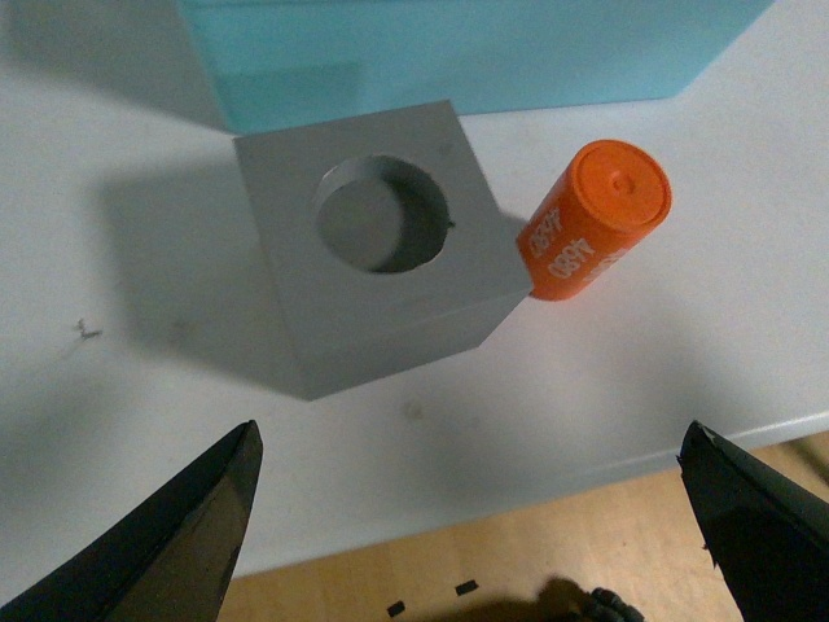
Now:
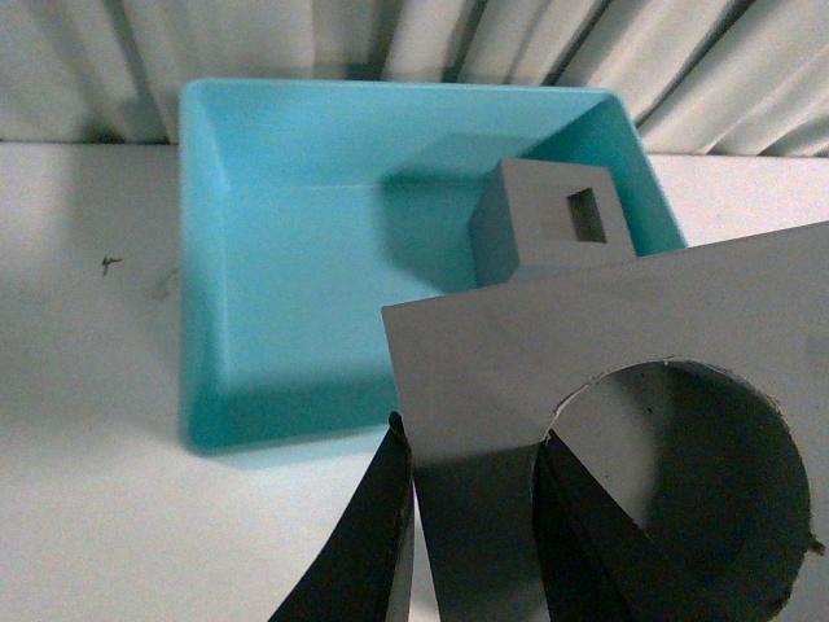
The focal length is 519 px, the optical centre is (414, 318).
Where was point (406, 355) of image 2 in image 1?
moved
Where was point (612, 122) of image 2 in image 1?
out of view
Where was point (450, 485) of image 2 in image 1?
moved
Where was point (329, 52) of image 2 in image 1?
out of view
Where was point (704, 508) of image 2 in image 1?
moved
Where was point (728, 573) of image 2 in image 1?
moved
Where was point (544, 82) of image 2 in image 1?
out of view
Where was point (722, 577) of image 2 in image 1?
moved
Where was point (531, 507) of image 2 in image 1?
on the gripper
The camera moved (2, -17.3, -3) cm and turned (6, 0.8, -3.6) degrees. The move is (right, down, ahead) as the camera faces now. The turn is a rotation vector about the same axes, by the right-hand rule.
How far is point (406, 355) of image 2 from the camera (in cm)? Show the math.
Match in image 1: it moved, so can't triangulate
Estimated depth ≈ 9.2 cm
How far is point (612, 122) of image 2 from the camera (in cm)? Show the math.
Match in image 1: out of view, so can't triangulate
Estimated depth ≈ 39.8 cm
